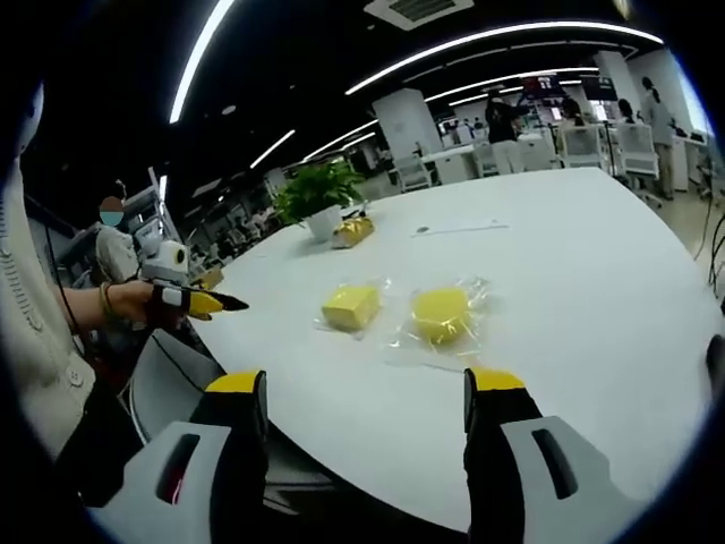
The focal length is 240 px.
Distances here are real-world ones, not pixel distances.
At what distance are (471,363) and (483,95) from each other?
610.8cm

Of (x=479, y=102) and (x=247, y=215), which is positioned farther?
(x=247, y=215)

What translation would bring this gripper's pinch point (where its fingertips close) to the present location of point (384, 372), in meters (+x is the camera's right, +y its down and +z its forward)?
(0.015, 0.079, 0.163)

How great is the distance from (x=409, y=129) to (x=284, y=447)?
18.369 feet

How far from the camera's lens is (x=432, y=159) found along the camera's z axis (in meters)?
3.017

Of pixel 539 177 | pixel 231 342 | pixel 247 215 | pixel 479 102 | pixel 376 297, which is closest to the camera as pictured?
pixel 376 297

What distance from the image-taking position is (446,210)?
0.774m

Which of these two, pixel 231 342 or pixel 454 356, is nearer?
pixel 454 356

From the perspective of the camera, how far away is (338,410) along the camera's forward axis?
0.257 meters

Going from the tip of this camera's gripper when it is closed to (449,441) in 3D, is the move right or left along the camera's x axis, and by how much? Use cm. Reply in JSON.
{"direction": "right", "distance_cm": 6.9}

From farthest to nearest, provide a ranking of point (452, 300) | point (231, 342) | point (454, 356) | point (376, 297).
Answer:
point (231, 342) > point (376, 297) > point (452, 300) > point (454, 356)

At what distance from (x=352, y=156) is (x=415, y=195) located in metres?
4.609

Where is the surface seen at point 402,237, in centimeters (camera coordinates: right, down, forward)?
(11.5, -9.3, 70.3)

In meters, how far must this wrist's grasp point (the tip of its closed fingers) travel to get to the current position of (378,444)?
0.144

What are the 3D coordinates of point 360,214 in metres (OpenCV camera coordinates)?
(-0.016, -0.260, 1.132)

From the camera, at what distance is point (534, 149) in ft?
6.983

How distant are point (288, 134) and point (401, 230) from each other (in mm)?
5197

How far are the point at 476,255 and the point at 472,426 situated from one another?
1.418ft

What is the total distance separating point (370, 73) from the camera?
336.0 centimetres

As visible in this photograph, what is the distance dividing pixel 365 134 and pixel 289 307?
5433mm

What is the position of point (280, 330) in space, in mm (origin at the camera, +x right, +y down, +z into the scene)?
(-184, 136, 492)

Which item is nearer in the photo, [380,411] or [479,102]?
[380,411]

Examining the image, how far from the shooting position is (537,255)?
35.4 cm

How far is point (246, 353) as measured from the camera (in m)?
0.454

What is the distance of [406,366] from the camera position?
284 mm

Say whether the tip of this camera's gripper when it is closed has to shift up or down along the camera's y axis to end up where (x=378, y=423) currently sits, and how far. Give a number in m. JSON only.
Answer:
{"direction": "down", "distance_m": 0.114}

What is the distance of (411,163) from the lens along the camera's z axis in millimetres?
3304
